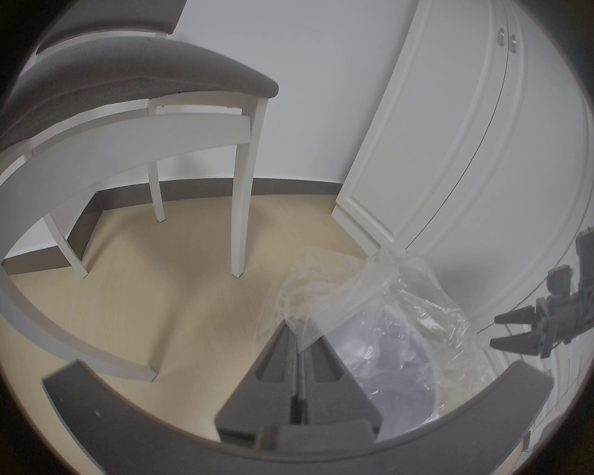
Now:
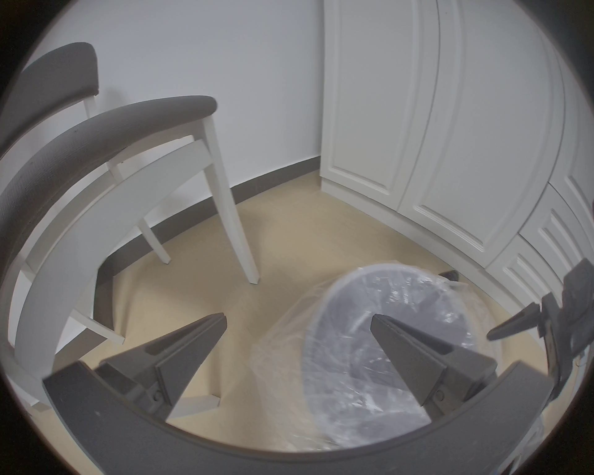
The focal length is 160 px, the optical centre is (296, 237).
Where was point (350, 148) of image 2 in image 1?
[373, 186]
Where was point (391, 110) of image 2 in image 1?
[425, 165]
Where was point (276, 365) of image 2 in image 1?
[225, 364]
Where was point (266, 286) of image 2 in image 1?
[245, 283]
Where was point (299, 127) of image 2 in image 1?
[335, 149]
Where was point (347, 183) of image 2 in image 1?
[359, 217]
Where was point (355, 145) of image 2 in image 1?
[379, 185]
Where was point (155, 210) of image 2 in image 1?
[171, 168]
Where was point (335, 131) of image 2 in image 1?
[366, 165]
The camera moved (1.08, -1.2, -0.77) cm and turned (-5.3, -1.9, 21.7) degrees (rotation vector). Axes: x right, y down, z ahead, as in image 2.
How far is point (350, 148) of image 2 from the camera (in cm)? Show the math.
In image 1: (373, 186)
Lens distortion: too large to triangulate
Depth ~ 55.8 cm
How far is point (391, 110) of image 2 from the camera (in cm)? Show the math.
In image 1: (425, 165)
Lens distortion: too large to triangulate
Depth ~ 36.5 cm
